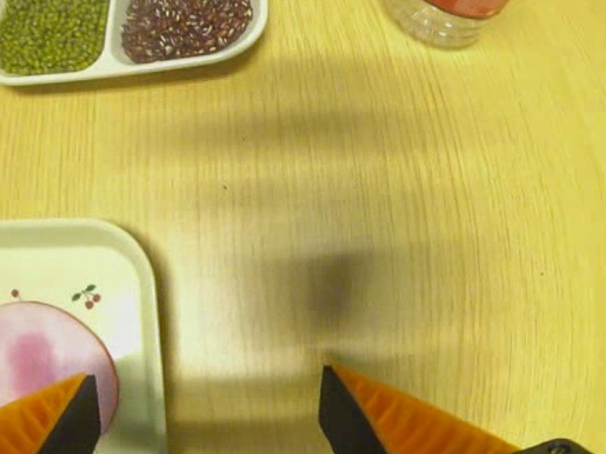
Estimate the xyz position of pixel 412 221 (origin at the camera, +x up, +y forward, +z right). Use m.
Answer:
(0.002, 0.190, 0.048)

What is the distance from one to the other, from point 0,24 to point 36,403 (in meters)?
0.221

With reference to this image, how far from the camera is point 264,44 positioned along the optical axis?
19.8 centimetres

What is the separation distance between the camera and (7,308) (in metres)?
0.164

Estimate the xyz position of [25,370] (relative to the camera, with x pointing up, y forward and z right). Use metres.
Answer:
(-0.074, 0.155, -0.115)

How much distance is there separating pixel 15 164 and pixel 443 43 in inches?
8.94

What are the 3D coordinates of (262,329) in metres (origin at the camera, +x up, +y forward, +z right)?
(-0.048, 0.178, -0.015)

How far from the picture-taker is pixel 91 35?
7.07 inches

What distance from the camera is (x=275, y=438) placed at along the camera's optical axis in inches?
6.72

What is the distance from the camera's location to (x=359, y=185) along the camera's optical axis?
0.624ft

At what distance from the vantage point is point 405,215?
190 millimetres

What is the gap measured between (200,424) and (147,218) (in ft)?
0.344

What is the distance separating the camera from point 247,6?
187 mm

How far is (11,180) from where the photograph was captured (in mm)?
179

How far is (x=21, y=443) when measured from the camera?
8.6cm

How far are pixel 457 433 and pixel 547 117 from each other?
183mm

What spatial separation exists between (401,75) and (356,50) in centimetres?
2.6

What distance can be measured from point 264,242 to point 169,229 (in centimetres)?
4.1
